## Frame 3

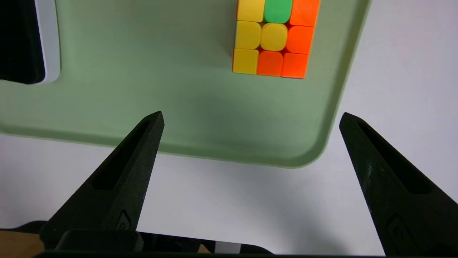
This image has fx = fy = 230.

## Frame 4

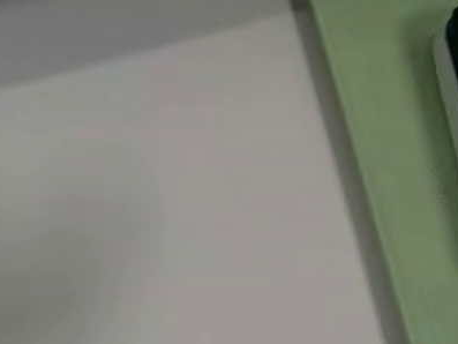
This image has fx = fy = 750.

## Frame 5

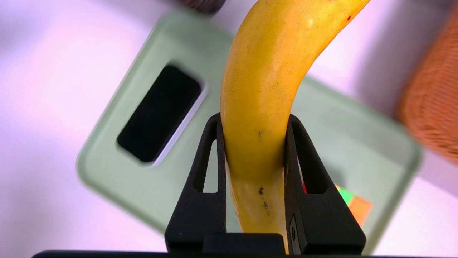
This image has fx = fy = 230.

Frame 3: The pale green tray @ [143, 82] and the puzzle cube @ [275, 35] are 14.5 centimetres apart.
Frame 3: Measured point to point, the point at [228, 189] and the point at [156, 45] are 18.4 centimetres apart.
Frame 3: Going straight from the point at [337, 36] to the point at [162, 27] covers 16.7 centimetres.
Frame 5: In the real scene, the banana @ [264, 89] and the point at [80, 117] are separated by 31.9 centimetres, point to point.
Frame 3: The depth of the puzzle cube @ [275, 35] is 16.9 centimetres.
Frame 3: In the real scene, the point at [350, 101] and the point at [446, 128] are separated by 11.2 centimetres, point to point.
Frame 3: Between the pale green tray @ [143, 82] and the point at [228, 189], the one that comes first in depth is the pale green tray @ [143, 82].
